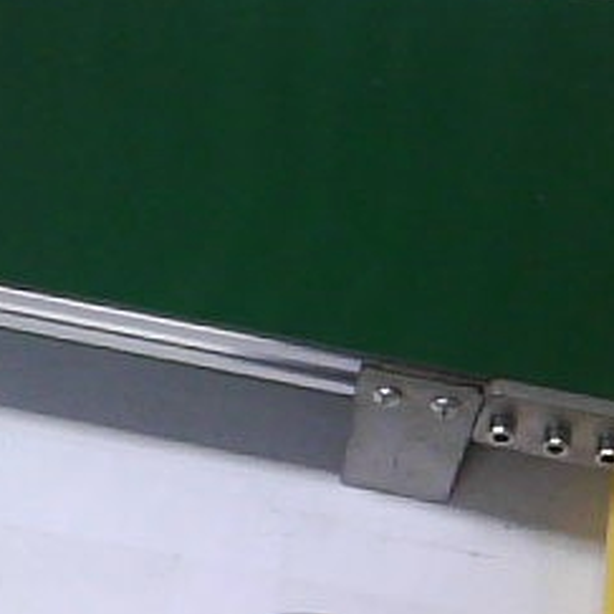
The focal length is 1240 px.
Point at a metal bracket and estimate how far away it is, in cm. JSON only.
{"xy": [413, 418], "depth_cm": 34.1}
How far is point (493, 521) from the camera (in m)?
0.381
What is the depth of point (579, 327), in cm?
33.4
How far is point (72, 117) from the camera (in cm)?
36.7
